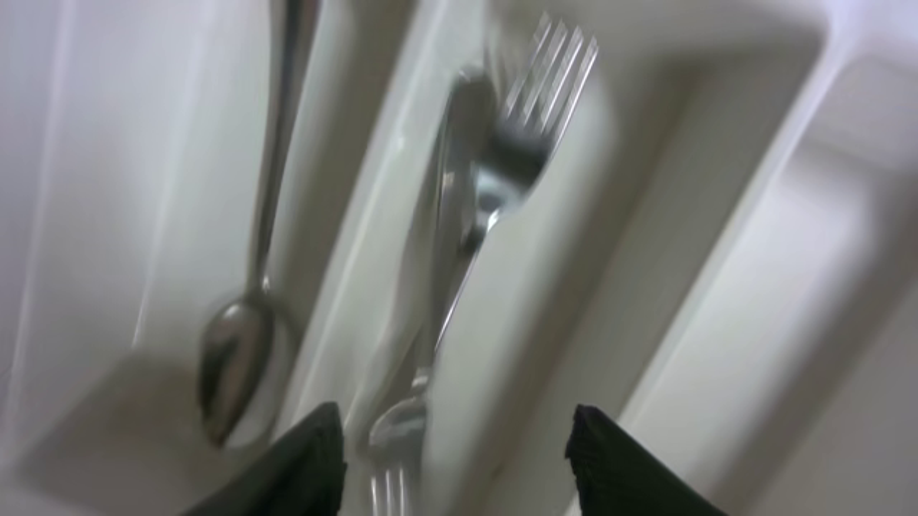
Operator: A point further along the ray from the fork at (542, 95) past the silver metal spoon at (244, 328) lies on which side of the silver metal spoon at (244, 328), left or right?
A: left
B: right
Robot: A
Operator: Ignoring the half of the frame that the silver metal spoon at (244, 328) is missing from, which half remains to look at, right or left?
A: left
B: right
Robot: A
